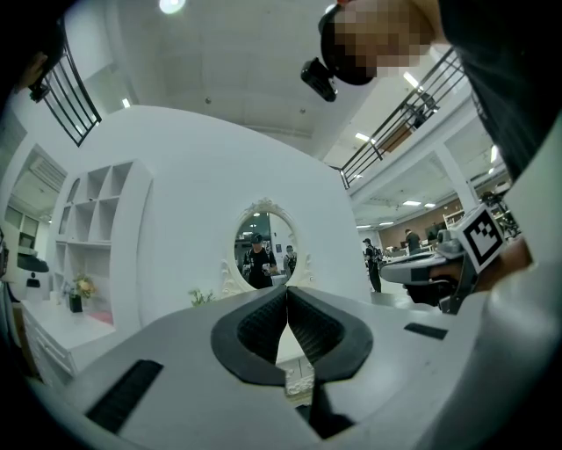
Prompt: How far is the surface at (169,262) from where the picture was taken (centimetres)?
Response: 72.5cm

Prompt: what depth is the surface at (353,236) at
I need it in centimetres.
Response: 119.0cm

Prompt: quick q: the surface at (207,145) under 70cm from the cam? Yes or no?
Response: no

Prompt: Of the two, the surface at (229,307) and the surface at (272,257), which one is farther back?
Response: the surface at (272,257)

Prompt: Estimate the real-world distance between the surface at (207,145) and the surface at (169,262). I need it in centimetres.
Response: 108.6cm

